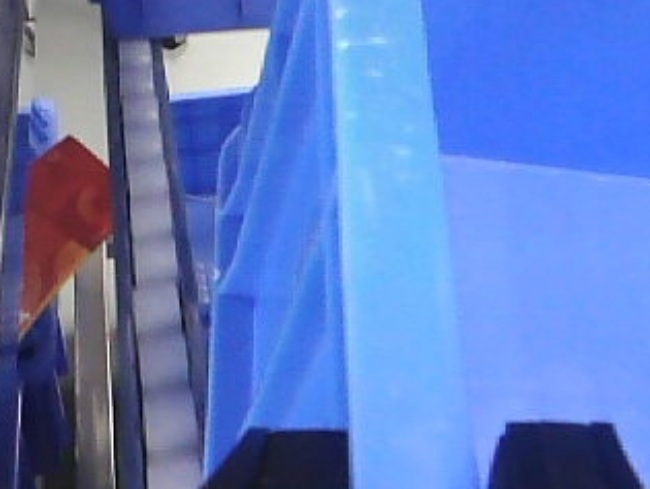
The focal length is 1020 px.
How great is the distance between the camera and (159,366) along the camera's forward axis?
0.50 m

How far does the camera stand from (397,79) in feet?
0.41

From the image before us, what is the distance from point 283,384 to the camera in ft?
0.66

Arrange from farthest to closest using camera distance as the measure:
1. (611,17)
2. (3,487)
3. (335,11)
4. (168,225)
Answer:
(168,225) → (3,487) → (611,17) → (335,11)

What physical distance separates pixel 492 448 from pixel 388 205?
233mm

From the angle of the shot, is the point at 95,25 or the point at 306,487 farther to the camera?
the point at 95,25

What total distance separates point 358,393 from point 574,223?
0.859 ft

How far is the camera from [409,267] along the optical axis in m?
0.11

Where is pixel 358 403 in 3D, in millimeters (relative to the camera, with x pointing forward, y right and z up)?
(110, 4, -17)

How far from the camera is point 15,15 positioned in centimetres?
66.7

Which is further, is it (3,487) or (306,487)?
(3,487)

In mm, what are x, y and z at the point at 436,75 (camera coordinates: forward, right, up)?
(304, 34, 52)

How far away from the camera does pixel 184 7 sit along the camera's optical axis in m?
0.66

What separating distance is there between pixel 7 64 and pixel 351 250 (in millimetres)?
558

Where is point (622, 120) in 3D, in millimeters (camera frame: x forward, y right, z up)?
(319, 96, 40)

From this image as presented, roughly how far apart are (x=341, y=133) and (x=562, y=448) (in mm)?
50

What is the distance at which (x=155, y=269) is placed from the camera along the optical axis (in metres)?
0.55

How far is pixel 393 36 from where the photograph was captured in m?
0.13

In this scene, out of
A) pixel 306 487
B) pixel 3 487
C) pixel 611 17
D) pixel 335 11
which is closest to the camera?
pixel 306 487

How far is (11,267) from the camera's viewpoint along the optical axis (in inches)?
20.25

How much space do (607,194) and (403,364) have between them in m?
0.27

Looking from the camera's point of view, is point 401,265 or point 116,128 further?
point 116,128

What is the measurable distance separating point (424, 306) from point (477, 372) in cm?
22.6
